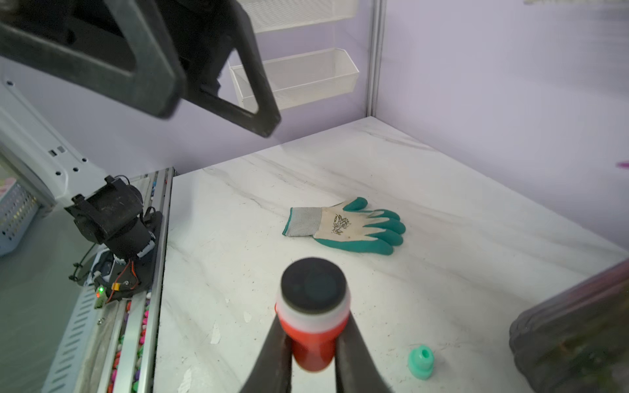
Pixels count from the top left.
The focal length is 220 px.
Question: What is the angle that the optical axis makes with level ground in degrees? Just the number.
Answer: 40

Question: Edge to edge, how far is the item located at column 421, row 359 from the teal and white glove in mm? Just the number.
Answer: 141

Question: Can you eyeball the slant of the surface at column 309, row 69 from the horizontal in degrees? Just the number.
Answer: 81

